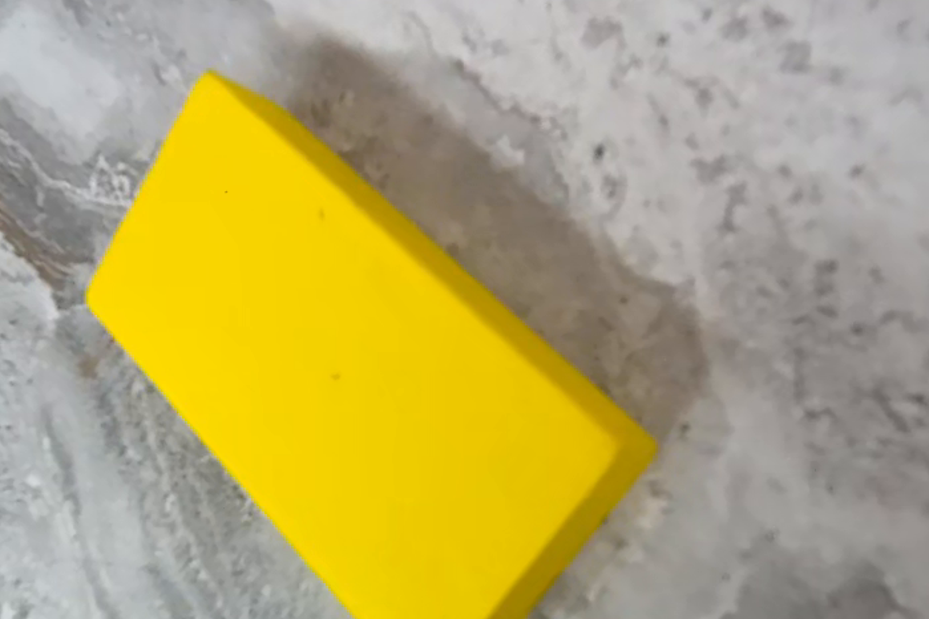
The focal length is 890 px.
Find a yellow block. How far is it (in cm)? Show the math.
Pixel: (415, 436)
Opposite edges: (241, 484), (446, 255)
Size in the image = √((446 − 241)² + (484 − 255)²) = 307 px
Physical size ≈ 3.0 cm
Depth = focal length × physical size ÷ size in the image = 890 × 3.0 ÷ 307 = 8.7 cm
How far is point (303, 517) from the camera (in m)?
0.09
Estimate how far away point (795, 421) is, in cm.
8.2
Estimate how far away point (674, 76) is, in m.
0.09
